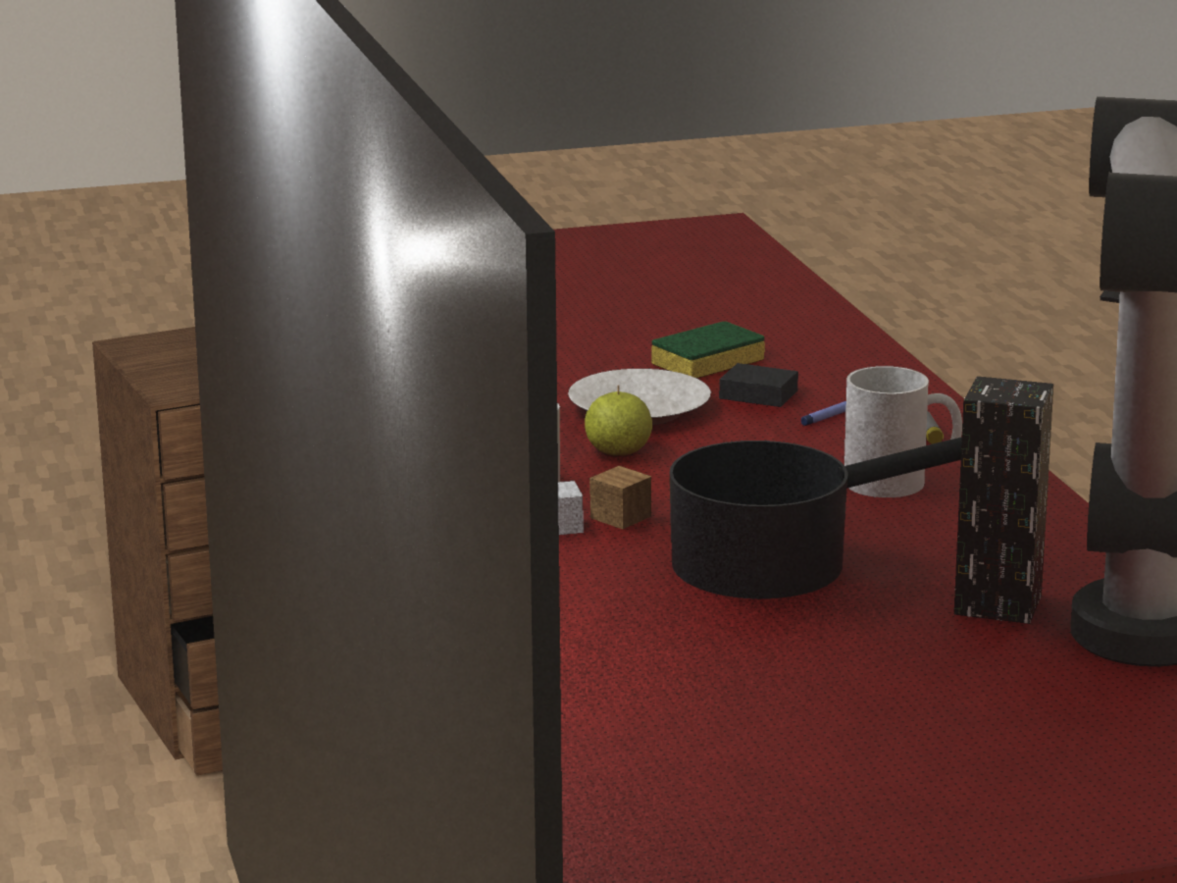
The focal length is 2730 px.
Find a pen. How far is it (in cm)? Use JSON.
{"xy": [824, 414], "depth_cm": 299.6}
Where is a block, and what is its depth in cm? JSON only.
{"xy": [621, 496], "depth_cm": 270.7}
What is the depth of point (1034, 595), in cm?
250.8
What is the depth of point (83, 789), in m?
4.05
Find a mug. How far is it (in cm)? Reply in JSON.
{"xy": [890, 422], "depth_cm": 276.1}
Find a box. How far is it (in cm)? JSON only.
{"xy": [1002, 498], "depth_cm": 246.8}
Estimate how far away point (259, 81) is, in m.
2.82
